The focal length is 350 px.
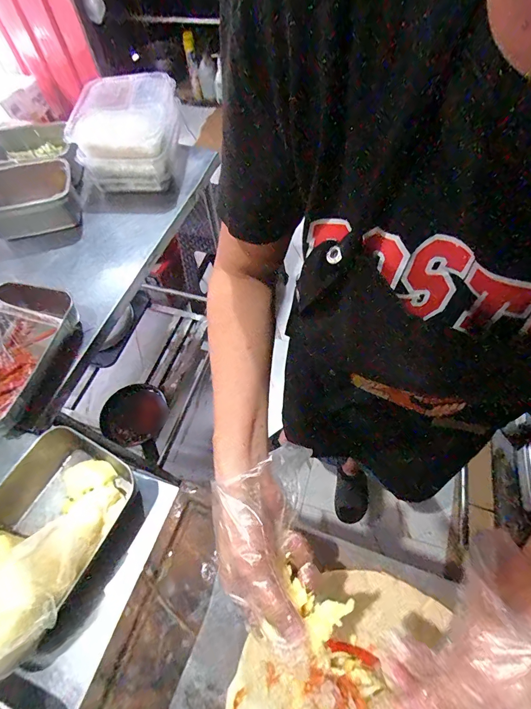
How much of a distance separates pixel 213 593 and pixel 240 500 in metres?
0.15

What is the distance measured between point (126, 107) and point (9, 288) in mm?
427

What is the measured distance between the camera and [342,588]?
1.144 feet

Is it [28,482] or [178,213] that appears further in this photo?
[178,213]

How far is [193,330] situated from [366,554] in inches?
41.39

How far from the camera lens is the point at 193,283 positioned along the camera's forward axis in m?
1.37

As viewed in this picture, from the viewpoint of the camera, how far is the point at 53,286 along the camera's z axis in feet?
2.02

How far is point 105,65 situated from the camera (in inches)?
67.45

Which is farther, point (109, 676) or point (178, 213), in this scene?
point (178, 213)

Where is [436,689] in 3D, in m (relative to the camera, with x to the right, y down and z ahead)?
(0.104, 0.203, 0.210)

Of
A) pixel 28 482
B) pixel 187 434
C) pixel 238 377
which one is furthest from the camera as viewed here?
pixel 187 434

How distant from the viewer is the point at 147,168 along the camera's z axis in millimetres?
696

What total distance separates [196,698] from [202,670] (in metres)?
0.02

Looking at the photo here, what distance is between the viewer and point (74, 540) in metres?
0.38

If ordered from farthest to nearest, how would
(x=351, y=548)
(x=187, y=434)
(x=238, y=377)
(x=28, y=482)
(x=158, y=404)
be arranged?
1. (x=187, y=434)
2. (x=158, y=404)
3. (x=28, y=482)
4. (x=351, y=548)
5. (x=238, y=377)

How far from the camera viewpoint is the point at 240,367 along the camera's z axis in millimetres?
330

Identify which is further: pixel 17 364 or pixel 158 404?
pixel 158 404

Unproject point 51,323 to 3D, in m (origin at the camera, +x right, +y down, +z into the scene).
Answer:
(-0.328, -0.048, 0.530)

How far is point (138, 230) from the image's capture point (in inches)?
27.42

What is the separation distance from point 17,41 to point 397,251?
2217mm

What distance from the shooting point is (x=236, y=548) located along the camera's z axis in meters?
0.26

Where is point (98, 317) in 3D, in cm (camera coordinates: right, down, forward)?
(-28.8, -6.4, 59.6)

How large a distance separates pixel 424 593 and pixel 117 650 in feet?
1.01
